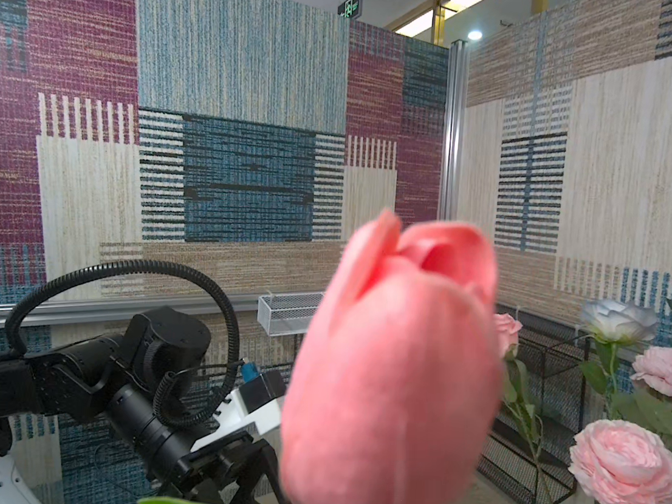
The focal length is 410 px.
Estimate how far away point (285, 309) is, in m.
0.841
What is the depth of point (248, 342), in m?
0.861
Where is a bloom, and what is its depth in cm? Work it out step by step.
Position in the image: (623, 468)
Endpoints: (592, 496), (662, 441)
Span in pixels = √((662 - 592)² + (496 - 441)²) = 89 px
True span ≈ 7.2 cm
Depth = focal length × true span / span in pixels = 410 × 7.2 / 89 = 33.2 cm
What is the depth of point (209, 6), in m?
0.713
